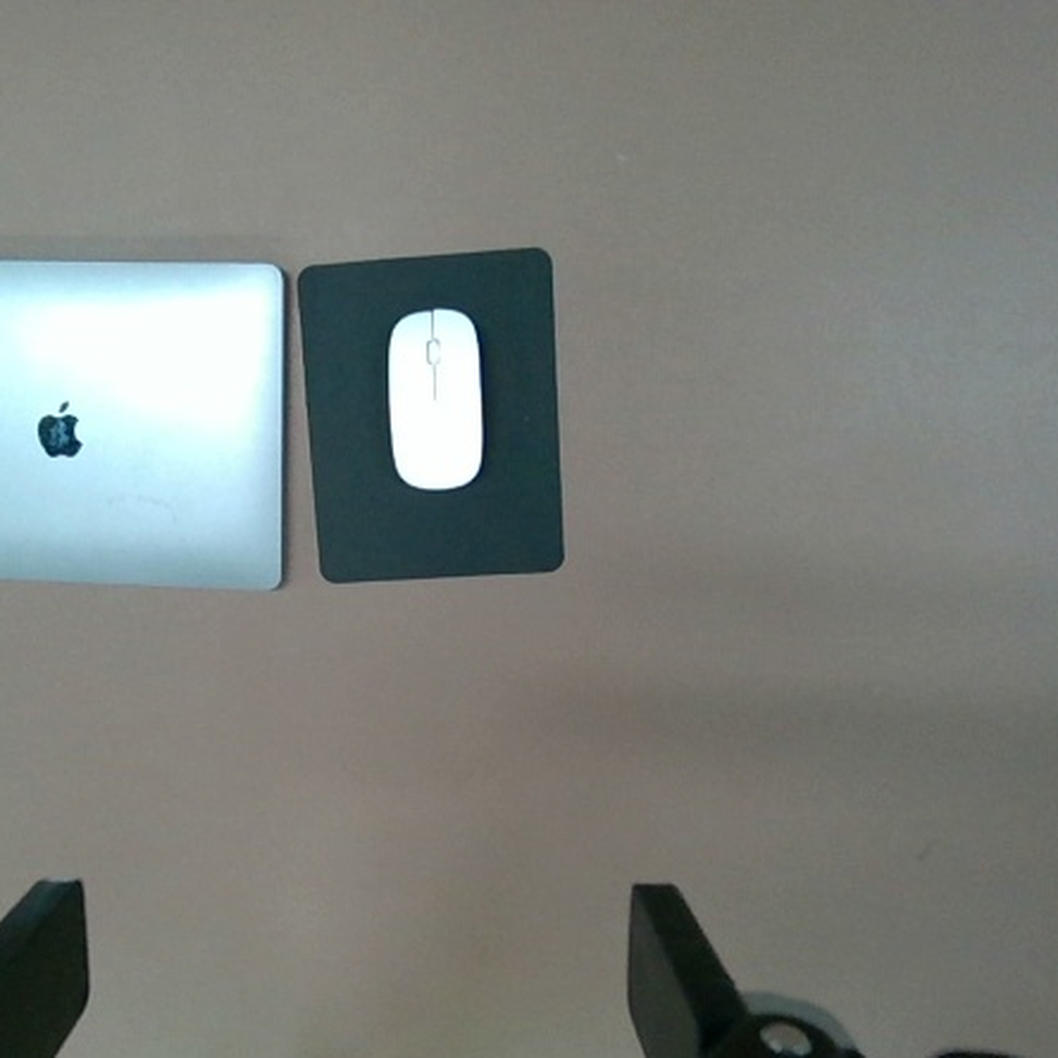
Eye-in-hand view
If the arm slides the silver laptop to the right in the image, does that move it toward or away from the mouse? Toward.
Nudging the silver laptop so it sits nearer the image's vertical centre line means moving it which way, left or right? Right.
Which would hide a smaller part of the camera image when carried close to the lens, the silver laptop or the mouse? The mouse.
